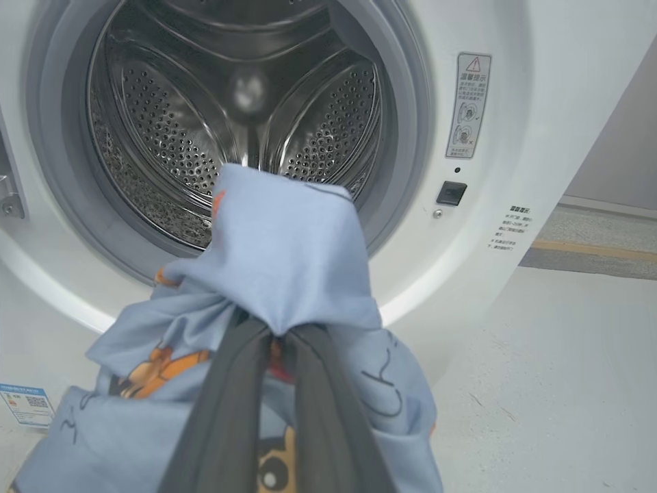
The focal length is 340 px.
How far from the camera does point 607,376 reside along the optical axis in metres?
0.89

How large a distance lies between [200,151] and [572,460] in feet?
3.02

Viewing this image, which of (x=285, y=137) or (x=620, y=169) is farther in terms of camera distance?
(x=620, y=169)

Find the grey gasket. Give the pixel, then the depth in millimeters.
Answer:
(56, 171), 253 millimeters

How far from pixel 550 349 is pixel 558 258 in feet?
1.57

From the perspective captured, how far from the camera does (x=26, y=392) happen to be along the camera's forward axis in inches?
14.85

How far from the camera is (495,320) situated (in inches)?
38.52

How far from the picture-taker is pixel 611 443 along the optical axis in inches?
28.53

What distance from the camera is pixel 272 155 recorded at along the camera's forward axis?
2.100ft

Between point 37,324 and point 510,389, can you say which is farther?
point 510,389

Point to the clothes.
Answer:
[289, 239]

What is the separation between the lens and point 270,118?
59.1 centimetres

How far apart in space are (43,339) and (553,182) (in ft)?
1.77

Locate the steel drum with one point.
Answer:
(248, 89)

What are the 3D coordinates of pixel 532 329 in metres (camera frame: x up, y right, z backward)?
(-0.230, 0.555, -0.987)

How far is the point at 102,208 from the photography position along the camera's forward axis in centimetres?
30.8

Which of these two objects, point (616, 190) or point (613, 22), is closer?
point (613, 22)

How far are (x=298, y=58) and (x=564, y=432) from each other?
0.88 m

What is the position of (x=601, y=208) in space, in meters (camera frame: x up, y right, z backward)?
(0.167, 1.193, -1.576)

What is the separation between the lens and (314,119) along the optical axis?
0.62 metres
